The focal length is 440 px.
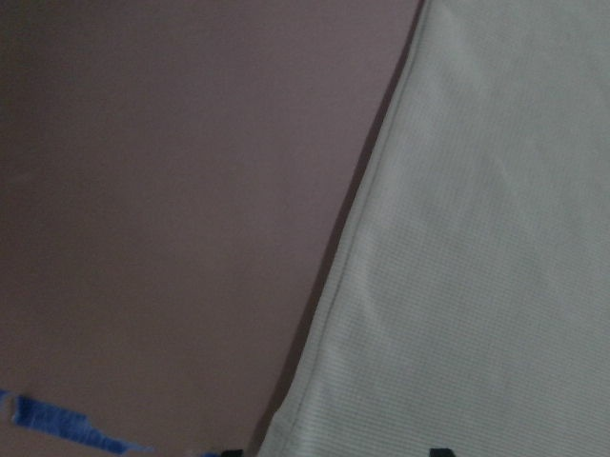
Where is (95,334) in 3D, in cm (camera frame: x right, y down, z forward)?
(-8.2, 4.1, 17.3)

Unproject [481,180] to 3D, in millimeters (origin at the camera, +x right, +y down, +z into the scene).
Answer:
(87, -25, 218)

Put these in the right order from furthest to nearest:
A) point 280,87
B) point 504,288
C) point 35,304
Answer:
point 504,288 → point 280,87 → point 35,304

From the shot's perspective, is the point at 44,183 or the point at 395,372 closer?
the point at 44,183

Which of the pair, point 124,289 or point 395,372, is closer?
point 124,289

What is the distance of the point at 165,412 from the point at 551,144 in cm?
22.6

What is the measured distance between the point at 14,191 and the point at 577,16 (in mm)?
289

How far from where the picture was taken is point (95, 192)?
175 mm

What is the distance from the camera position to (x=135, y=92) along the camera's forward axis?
0.18 meters

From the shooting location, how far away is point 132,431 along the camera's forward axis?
17.4 centimetres

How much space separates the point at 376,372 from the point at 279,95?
0.428 feet

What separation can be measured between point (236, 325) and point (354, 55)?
132 mm

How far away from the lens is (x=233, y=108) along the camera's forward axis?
0.19 meters

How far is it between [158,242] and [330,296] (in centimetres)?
7.6

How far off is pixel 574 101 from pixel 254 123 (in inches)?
6.84

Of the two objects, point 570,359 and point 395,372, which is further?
point 570,359

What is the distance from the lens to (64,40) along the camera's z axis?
0.576 feet

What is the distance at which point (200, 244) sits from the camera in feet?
0.60

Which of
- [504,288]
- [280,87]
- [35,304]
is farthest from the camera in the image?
[504,288]

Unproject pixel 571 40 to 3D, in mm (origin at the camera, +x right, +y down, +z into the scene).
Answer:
(144, -104, 239)

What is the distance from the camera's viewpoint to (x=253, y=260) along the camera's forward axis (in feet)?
0.62

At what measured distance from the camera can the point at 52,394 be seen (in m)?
0.17

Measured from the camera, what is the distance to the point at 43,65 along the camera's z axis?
0.17 metres
